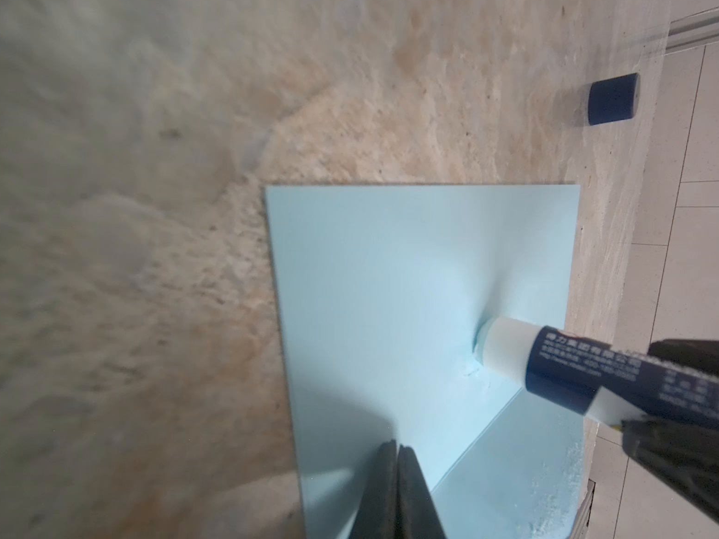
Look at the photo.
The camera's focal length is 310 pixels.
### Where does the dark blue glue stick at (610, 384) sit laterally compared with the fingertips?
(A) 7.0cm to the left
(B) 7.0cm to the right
B

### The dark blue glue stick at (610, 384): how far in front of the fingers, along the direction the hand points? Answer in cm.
1.1cm

